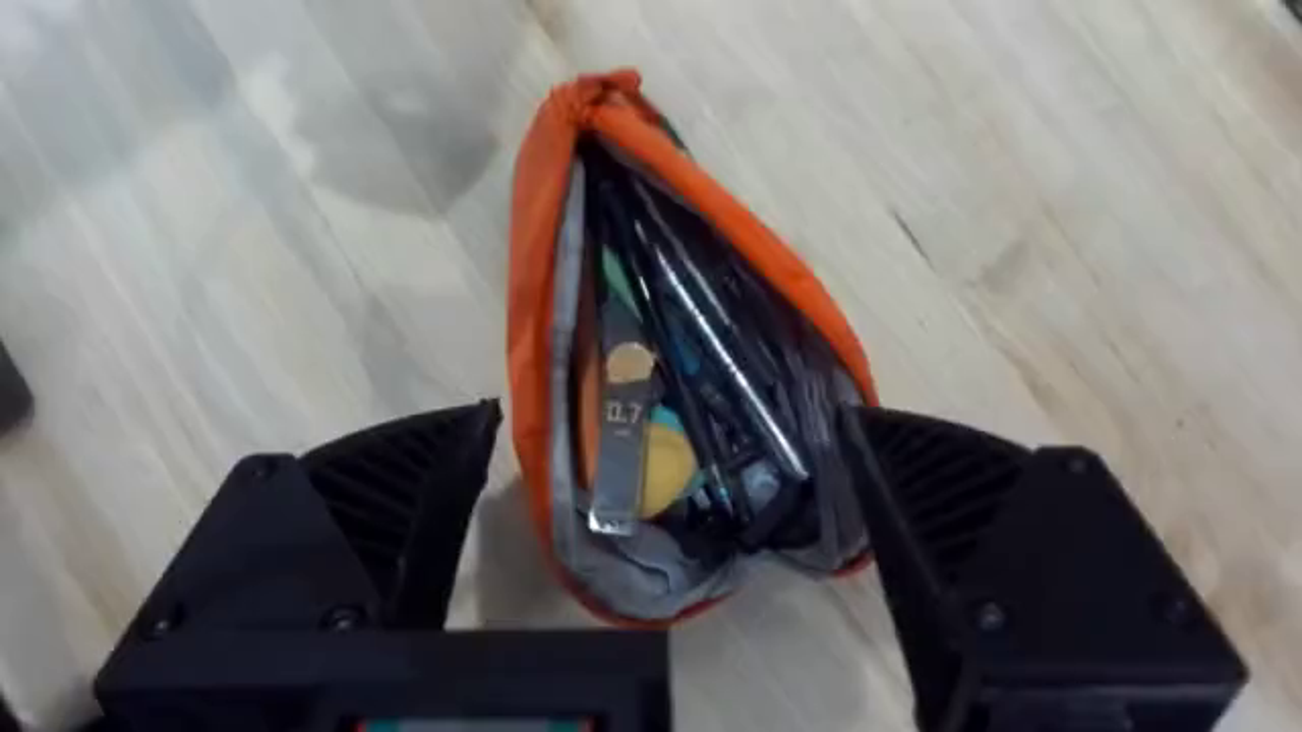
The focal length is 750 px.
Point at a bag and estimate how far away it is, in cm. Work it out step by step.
Pixel: (643, 578)
Edge pixels: (614, 75), (734, 585)
Apparent span = √((734 − 614)² + (585 − 75)²) = 524 px
Real span ≈ 20.6 cm
Depth = focal length × real span / apparent span = 750 × 20.6 / 524 = 29.5 cm
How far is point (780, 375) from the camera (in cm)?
30.9
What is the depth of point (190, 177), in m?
0.35
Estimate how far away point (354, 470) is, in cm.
14.9
